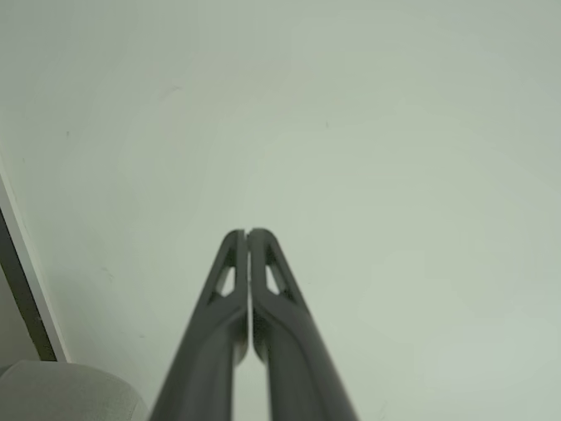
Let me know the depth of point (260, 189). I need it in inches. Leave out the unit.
27.8
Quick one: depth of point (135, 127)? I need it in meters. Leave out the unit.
0.634
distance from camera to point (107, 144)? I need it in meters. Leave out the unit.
0.646
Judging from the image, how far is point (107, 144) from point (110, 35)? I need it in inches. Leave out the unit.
6.8
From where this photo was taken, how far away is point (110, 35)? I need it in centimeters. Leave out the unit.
55.9
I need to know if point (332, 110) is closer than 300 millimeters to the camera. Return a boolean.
false
